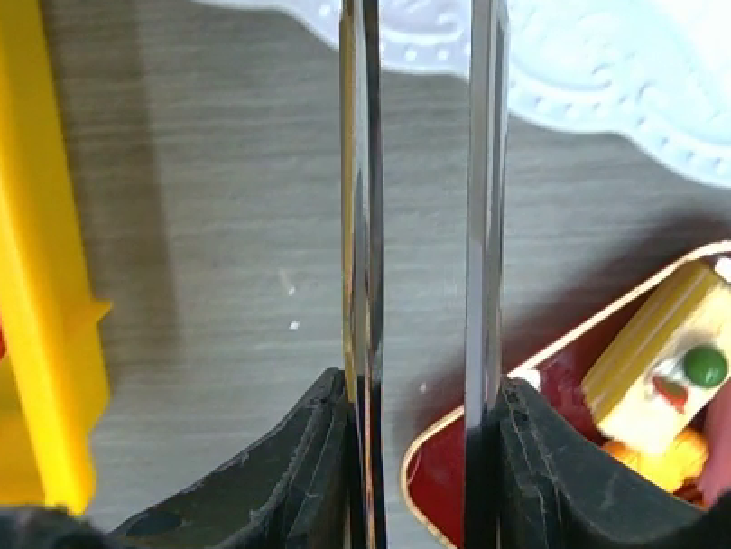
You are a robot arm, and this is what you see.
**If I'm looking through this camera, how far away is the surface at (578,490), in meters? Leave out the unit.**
0.079

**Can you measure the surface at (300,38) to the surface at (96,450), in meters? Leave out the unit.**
0.185

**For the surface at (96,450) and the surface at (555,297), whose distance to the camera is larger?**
surface at (96,450)

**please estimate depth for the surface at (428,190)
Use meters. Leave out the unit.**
0.250

